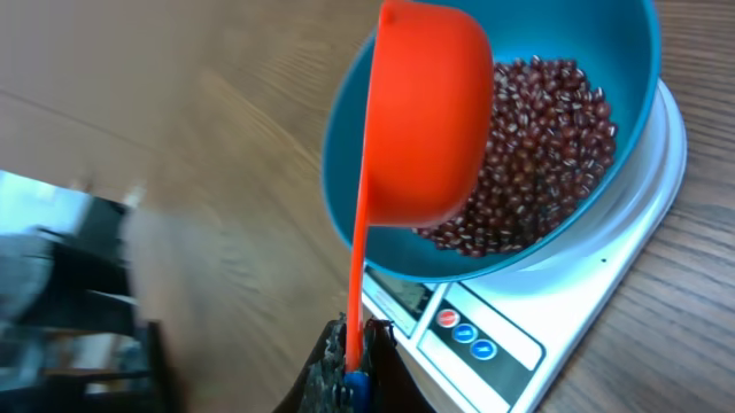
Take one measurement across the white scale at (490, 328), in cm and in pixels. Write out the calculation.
Real span ≈ 17.2 cm
Opposite edges: (416, 361), (677, 193)
Span in pixels = √((677 - 416)² + (361 - 193)²) = 310 px
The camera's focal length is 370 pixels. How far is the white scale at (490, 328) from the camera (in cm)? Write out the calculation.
Depth = focal length × real span / span in pixels = 370 × 17.2 / 310 = 20.5 cm
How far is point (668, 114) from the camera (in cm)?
18.0
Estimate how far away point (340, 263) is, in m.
0.341
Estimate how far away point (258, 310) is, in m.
0.405
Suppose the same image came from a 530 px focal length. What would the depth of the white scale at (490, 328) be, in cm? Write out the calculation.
Depth = focal length × real span / span in pixels = 530 × 17.2 / 310 = 29.4 cm
